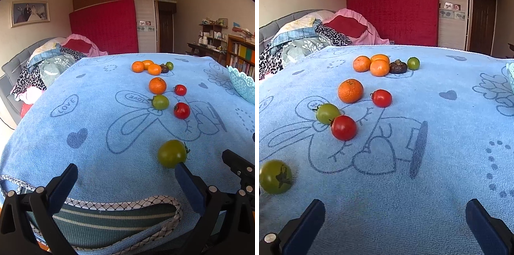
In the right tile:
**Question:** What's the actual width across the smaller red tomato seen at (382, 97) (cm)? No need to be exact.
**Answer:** The breadth of the smaller red tomato seen at (382, 97) is about 3 centimetres.

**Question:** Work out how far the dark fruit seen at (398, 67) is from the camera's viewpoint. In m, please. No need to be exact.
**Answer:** In this image, the depth of the dark fruit seen at (398, 67) is roughly 0.32 metres.

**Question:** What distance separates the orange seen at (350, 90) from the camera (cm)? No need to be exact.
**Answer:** The orange seen at (350, 90) has a depth from the camera of 24 centimetres.

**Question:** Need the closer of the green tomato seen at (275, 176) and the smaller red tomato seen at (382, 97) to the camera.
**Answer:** Depth-wise, of the green tomato seen at (275, 176) and the smaller red tomato seen at (382, 97), the nearer is the green tomato.

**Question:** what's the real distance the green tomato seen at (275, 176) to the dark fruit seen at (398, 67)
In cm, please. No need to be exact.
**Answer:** A straight line from the green tomato seen at (275, 176) to the dark fruit seen at (398, 67) would be 30 centimetres long.

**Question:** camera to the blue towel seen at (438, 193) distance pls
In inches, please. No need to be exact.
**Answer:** Along the camera's viewing axis, the blue towel seen at (438, 193) is 6 inches out.

